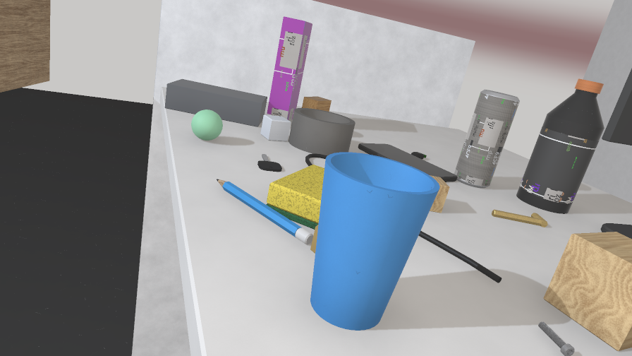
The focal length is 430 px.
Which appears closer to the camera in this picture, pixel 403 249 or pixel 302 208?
pixel 403 249

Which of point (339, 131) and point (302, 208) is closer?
point (302, 208)

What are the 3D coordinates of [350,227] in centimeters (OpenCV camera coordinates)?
(1.9, 2.6, 23.0)

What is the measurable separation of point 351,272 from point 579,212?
50.7 centimetres

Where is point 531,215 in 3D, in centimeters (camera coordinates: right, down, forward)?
(26.8, 4.6, 53.4)

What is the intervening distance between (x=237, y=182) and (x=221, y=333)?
0.229m

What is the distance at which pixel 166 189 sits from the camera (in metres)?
0.982

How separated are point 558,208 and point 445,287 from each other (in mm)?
342

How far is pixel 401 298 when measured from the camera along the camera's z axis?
0.984ft

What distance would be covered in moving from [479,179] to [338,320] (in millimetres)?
427

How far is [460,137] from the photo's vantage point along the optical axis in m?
1.017

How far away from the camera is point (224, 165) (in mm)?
485

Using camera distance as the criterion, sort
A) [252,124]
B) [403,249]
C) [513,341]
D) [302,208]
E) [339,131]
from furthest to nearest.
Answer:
[252,124] → [339,131] → [302,208] → [513,341] → [403,249]

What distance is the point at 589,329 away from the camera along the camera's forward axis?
0.309 meters

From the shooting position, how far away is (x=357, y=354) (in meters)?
0.237

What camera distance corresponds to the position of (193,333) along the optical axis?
0.245 metres

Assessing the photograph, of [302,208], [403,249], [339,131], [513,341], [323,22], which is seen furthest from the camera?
[323,22]

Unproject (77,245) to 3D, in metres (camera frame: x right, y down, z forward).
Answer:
(-1.050, 0.297, 1.892)

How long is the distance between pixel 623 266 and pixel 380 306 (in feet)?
0.573

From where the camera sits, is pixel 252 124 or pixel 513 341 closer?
pixel 513 341

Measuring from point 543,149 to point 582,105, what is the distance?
71 millimetres

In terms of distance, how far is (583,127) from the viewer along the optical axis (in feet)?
1.781

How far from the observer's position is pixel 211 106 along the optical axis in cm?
68.1
